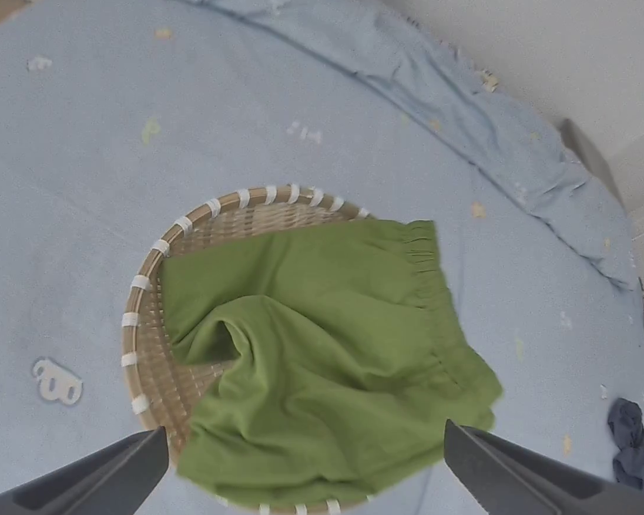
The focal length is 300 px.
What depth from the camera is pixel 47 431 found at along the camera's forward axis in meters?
0.173

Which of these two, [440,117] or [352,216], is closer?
[352,216]

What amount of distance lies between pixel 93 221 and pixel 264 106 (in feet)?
0.896

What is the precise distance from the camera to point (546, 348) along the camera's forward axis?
18.08 inches

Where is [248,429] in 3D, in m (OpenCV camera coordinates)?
(-0.042, 0.099, 0.157)

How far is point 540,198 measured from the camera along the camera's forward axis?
1.957ft

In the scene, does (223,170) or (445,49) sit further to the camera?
(445,49)

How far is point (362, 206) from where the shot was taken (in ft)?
1.314

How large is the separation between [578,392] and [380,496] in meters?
0.493

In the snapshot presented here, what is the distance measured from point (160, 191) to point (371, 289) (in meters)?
0.243

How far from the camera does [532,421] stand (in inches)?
15.07

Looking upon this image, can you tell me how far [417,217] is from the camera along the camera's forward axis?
0.435 metres

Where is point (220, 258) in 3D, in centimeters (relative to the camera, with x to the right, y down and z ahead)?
(-7.8, 0.0, 22.6)

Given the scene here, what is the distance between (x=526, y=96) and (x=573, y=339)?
1.338 meters

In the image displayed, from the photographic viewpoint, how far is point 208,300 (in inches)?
8.24

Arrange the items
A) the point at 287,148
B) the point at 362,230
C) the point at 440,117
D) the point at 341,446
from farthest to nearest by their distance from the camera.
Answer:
1. the point at 440,117
2. the point at 287,148
3. the point at 362,230
4. the point at 341,446

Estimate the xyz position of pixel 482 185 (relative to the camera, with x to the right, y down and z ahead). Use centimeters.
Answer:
(31.1, -14.2, 55.3)

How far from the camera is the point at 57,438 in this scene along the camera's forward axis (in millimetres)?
174

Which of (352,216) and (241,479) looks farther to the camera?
(352,216)

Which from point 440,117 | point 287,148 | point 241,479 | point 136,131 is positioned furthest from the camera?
point 440,117

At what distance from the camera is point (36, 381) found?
184mm

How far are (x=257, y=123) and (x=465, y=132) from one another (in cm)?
41.3

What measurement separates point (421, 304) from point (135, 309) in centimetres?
20.7
